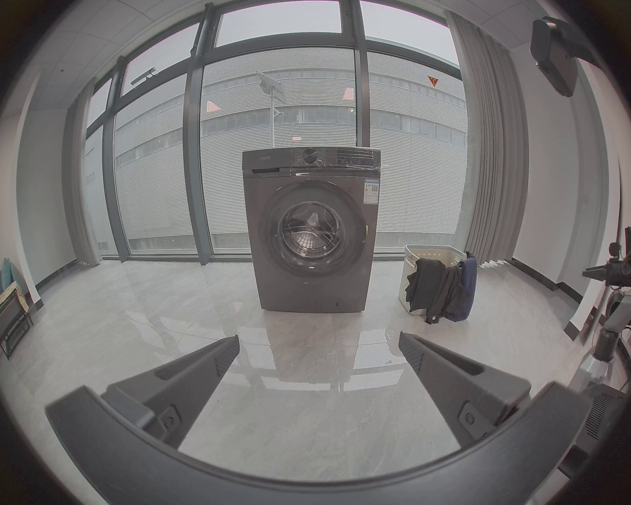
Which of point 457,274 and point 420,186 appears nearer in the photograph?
point 457,274

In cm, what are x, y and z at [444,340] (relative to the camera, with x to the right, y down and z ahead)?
(64.5, 44.1, 67.0)

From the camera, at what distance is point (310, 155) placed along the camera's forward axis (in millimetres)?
613

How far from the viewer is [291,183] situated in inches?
26.18

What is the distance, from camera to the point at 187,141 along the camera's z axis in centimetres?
107.4

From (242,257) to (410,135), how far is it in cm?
190.2

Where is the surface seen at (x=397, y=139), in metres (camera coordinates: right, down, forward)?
(0.714, -0.978, 1.228)

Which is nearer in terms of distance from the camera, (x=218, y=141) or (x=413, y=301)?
(x=413, y=301)

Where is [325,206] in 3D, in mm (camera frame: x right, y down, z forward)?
(43, -191, 692)

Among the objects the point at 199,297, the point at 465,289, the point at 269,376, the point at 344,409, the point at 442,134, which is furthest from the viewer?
the point at 442,134

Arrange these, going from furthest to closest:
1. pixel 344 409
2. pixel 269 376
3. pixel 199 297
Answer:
pixel 199 297
pixel 269 376
pixel 344 409

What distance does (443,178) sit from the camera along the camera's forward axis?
4.374ft

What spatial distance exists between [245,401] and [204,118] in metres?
2.004

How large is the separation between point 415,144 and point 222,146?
1.700 meters

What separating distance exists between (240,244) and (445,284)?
1631 mm

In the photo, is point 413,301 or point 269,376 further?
point 413,301

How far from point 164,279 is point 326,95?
81.67 inches

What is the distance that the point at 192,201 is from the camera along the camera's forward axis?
1.269 meters

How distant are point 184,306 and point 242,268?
1.932 feet

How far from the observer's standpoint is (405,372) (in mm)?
555

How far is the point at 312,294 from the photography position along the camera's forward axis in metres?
0.865

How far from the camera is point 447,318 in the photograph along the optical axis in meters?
0.804

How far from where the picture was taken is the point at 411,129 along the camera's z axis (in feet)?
3.870
